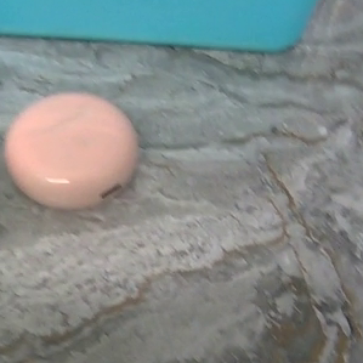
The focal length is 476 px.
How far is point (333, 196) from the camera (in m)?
0.185
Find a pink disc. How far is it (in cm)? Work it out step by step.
Location: (72, 149)
Endpoints: (17, 184), (125, 115)
Apparent size = sqrt((125 - 17)**2 + (184 - 115)**2) = 128 px
Real size ~ 4.7 cm
Distance from the camera = focal length * real size / apparent size = 476 * 4.7 / 128 = 17.5 cm
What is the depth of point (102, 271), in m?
0.162
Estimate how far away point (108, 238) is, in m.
0.170
